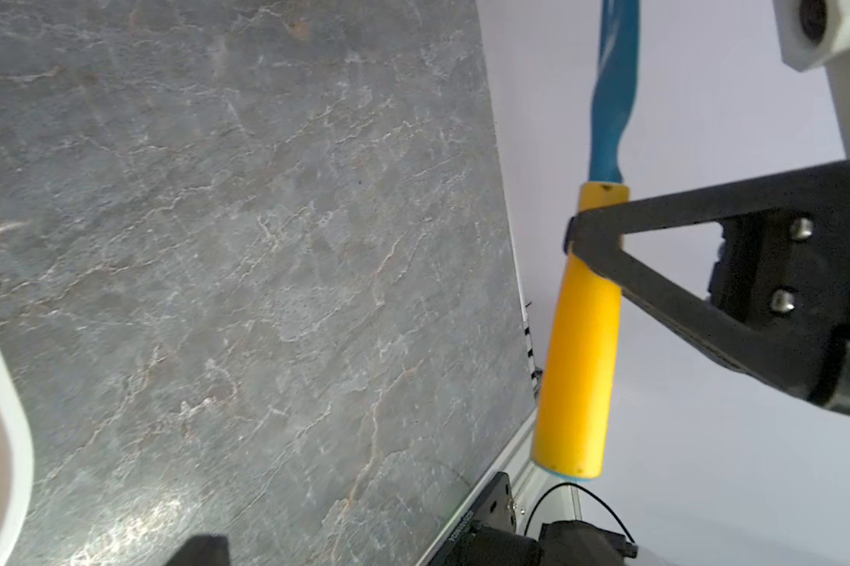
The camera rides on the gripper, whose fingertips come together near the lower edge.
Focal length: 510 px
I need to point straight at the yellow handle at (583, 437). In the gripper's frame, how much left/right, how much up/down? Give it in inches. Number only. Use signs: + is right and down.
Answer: (2.4, 1.1)
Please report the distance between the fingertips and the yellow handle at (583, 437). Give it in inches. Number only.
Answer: 3.5
